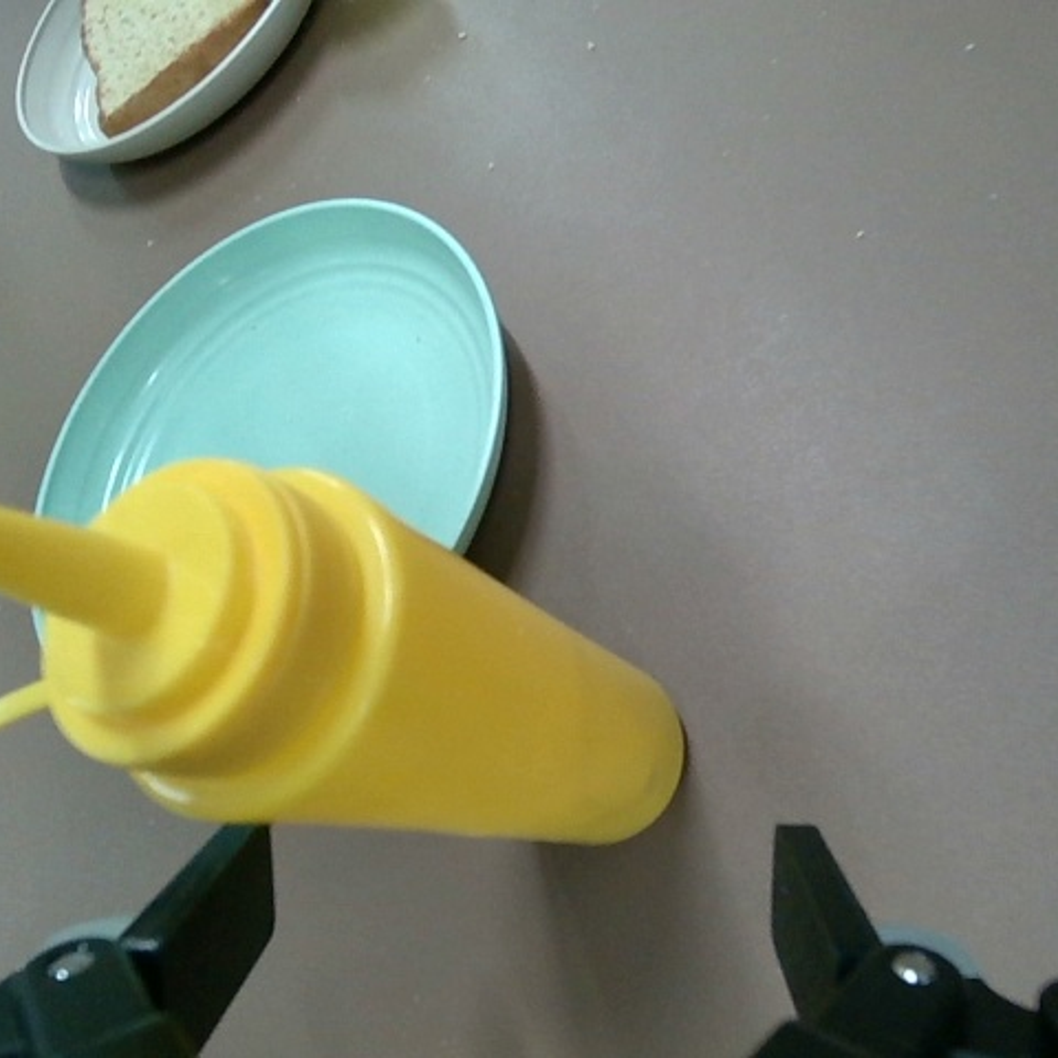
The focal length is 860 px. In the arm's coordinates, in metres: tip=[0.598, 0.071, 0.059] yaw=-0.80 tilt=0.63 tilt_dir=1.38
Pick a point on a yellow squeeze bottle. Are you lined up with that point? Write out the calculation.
Yellow squeeze bottle: pixel (265, 649)
Spot straight below the gripper: (531, 842)
Error right in the picture ≈ 0.012 m (measured in the arm's xy plane; from this camera angle, the point appears left of the landing spot)
Error up in the picture ≈ 0.016 m
Picture right, in the arm's axes = (cos(yaw), sin(yaw)) = (cos(-0.80), sin(-0.80)) = (0.697, -0.717)
Picture up, in the arm's axes = (-sin(yaw), cos(yaw)) = (0.717, 0.697)
Move = error right · picture right + error up · picture up = 0.012 · (0.697, -0.717) + 0.016 · (0.717, 0.697) = (0.020, 0.003) m
Target = tip + move = (0.598, 0.071) + (0.020, 0.003) = (0.618, 0.074) m
Length of the move = √(0.020² + 0.003²) = 0.02022 m
Lined up (within 0.02 m)? 0.02022 ≥ 0.02, so no
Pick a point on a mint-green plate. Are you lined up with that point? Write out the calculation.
Mint-green plate: pixel (329, 340)
Spot straight below the gripper: (531, 842)
Error right in the picture ≈ -0.112 m
Error up in the picture ≈ 0.182 m
Picture right, in the arm's axes = (cos(yaw), sin(yaw)) = (cos(-0.80), sin(-0.80)) = (0.697, -0.717)
Picture up, in the arm's axes = (-sin(yaw), cos(yaw)) = (0.717, 0.697)
Move = error right · picture right + error up · picture up = -0.112 · (0.697, -0.717) + 0.182 · (0.717, 0.697) = (0.052, 0.207) m
Target = tip + move = (0.598, 0.071) + (0.052, 0.207) = (0.650, 0.278) m
Length of the move = √(0.052² + 0.207²) = 0.213 m
Lined up (within 0.02 m)? 0.213 ≥ 0.02, so no
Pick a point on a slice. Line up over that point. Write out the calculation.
Slice: pixel (153, 49)
Spot straight below the gripper: (531, 842)
Error right in the picture ≈ -0.233 m
Error up in the picture ≈ 0.381 m
Picture right, in the arm's axes = (cos(yaw), sin(yaw)) = (cos(-0.80), sin(-0.80)) = (0.697, -0.717)
Picture up, in the arm's axes = (-sin(yaw), cos(yaw)) = (0.717, 0.697)
Move = error right · picture right + error up · picture up = -0.233 · (0.697, -0.717) + 0.381 · (0.717, 0.697) = (0.111, 0.433) m
Target = tip + move = (0.598, 0.071) + (0.111, 0.433) = (0.709, 0.504) m
Length of the move = √(0.111² + 0.433²) = 0.447 m
Lined up before moving (within 0.02 m)? 0.447 ≥ 0.02, so no
